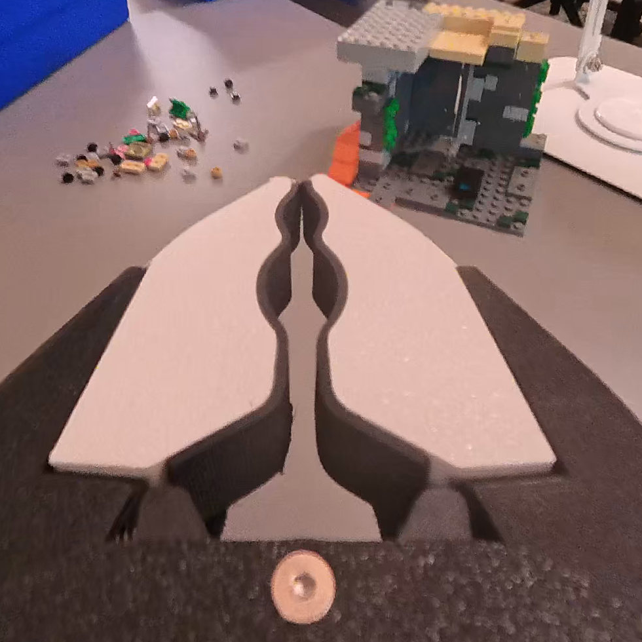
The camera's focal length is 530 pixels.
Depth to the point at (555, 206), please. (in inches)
about 13.2 in
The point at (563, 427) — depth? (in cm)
about 7.4 cm
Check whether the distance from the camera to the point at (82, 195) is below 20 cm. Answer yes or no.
no
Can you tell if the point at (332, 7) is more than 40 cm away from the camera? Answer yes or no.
yes
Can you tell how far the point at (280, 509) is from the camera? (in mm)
about 223 mm
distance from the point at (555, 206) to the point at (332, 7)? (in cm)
about 41.0 cm
